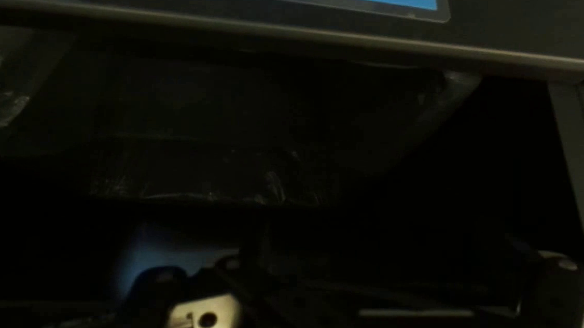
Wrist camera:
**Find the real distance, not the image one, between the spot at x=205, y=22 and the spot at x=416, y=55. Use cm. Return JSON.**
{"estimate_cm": 10.7}

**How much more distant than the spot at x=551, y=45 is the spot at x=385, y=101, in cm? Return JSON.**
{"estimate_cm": 10.5}

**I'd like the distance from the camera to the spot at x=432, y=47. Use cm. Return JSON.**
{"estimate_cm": 19.6}

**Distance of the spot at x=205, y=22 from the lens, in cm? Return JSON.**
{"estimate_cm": 18.0}

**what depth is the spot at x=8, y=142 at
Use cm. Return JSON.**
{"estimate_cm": 35.6}

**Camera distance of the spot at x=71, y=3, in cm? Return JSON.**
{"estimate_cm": 17.2}

